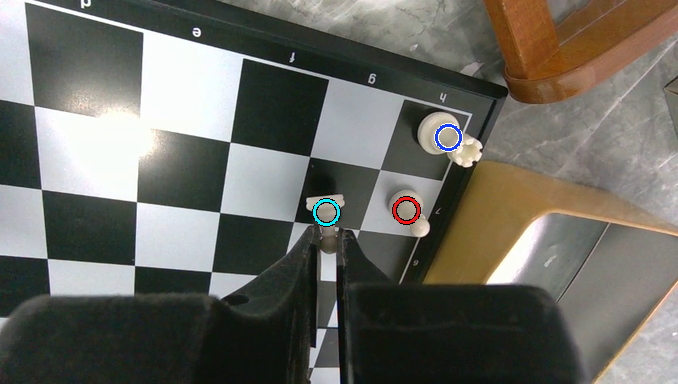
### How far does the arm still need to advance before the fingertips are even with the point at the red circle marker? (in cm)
1.0

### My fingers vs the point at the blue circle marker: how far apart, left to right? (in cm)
4.6 right

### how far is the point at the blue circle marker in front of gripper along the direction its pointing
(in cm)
2.3

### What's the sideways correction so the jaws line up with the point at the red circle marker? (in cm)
3.3 right

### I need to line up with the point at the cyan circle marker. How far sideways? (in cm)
0.2 left

